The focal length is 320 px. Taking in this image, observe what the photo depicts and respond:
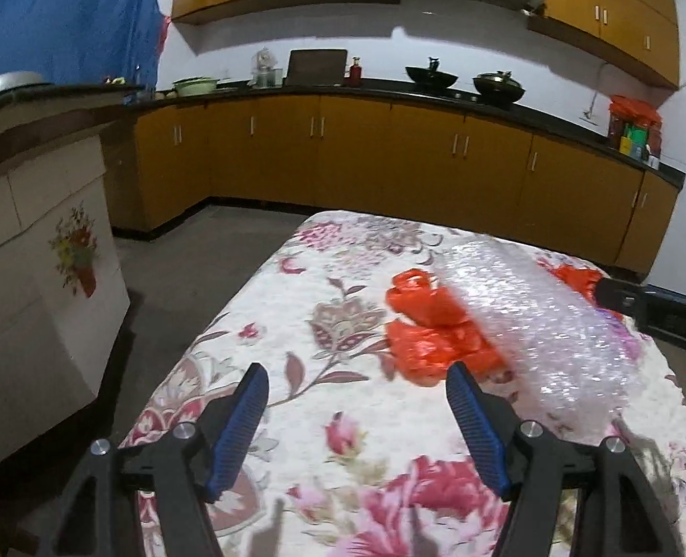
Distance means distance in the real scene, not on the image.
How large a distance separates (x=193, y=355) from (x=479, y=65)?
2.23m

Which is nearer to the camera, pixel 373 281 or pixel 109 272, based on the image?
pixel 373 281

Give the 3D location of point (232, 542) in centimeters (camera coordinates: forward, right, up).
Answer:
(12.1, -6.5, -14.6)

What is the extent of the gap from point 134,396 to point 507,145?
188.6cm

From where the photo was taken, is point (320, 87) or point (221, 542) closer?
point (221, 542)

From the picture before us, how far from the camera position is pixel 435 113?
4.515 feet

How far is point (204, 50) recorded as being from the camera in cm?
189.1

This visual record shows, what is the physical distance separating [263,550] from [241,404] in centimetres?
11.4

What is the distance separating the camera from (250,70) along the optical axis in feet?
6.35

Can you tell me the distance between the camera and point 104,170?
0.63m

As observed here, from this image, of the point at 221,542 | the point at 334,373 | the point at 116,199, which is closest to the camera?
the point at 221,542

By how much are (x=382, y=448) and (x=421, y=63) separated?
7.199ft

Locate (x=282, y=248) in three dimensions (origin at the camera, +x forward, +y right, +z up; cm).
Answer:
(42.5, -8.2, 4.2)

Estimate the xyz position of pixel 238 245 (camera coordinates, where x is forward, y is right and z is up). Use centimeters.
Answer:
(152.7, -53.0, 17.2)

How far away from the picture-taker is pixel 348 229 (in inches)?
18.65

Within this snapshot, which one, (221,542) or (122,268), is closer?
(221,542)

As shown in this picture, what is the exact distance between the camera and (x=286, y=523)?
0.14 m

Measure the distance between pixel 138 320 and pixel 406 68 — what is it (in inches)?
72.46

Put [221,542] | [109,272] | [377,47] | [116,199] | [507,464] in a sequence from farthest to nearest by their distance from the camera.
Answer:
[377,47]
[116,199]
[109,272]
[221,542]
[507,464]

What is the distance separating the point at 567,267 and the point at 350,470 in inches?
16.25

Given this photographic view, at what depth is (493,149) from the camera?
1.38 meters

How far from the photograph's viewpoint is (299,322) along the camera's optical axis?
0.959ft

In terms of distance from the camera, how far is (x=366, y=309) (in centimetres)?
31.5
